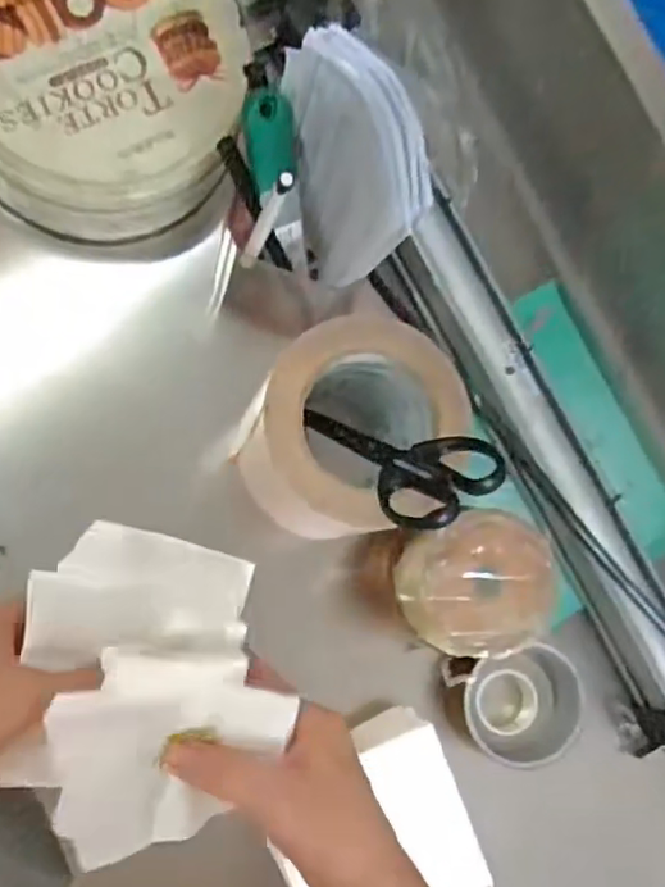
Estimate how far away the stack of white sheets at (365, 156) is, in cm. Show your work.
Opposite edges: (333, 24), (370, 273)
Real span: about 14.2 cm
Apparent span = sqrt((370 - 333)^2 + (273 - 24)^2) = 252 px
Focal length: about 800 px
Distance = focal length * real span / apparent span = 800 * 14.2 / 252 = 45.1 cm
